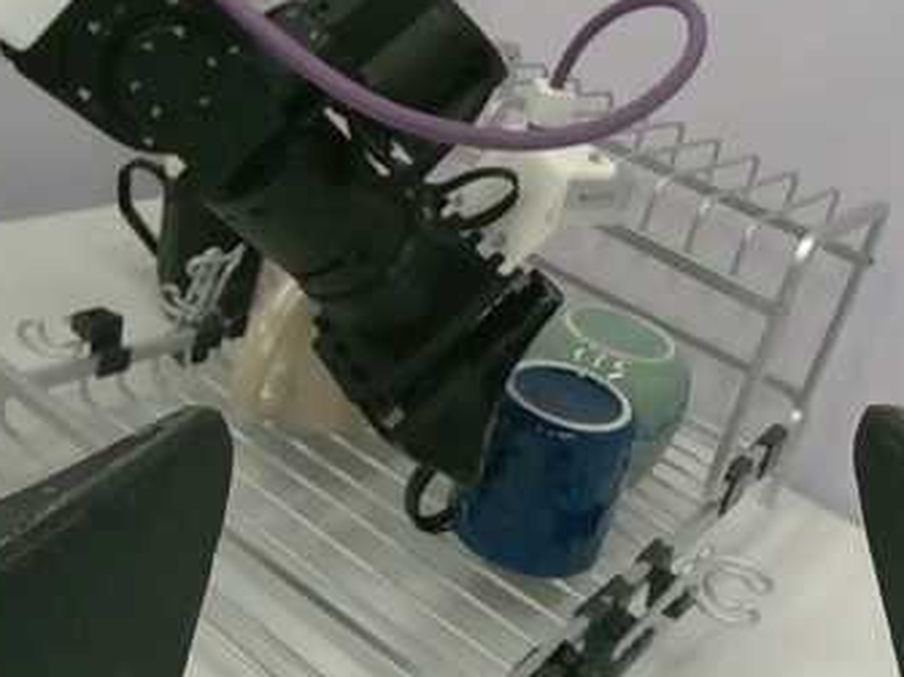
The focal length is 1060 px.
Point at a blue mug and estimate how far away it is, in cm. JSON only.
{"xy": [541, 503], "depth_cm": 53.1}
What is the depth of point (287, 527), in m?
0.594
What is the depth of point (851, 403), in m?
0.763
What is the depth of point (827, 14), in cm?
71.9
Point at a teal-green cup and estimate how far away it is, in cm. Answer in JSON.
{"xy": [624, 346], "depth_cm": 62.9}
